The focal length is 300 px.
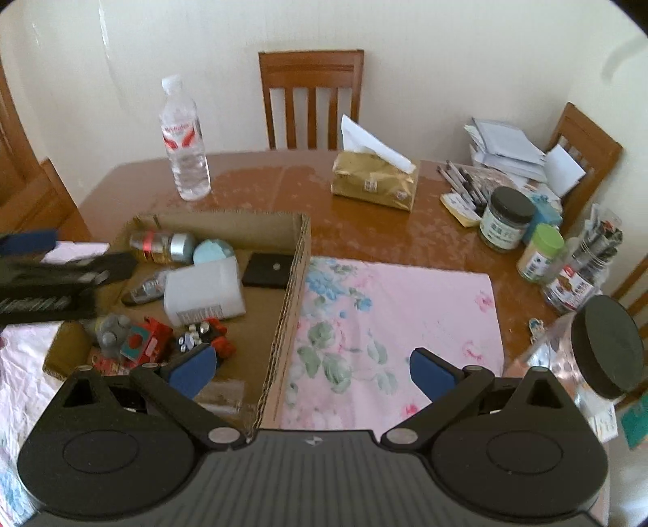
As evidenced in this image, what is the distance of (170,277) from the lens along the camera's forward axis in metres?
0.312

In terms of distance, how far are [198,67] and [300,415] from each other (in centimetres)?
131.0

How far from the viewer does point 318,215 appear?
45.6cm

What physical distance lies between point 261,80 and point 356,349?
3.522 feet

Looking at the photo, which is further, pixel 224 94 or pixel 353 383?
pixel 224 94

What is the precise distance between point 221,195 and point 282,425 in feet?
1.300

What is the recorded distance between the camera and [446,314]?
335 mm

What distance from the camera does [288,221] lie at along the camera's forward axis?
13.98 inches

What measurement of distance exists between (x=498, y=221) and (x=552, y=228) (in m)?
0.086

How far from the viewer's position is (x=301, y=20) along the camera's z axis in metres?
0.810

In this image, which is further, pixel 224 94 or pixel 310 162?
pixel 224 94

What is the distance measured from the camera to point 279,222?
1.174 feet

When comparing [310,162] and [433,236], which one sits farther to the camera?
[310,162]

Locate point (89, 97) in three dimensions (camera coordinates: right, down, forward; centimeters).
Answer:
(-115.6, -93.3, 101.6)

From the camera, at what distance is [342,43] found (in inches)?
34.33

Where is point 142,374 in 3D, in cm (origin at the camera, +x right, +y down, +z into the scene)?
(-5.2, 2.9, 7.9)

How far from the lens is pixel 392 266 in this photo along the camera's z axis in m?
0.384
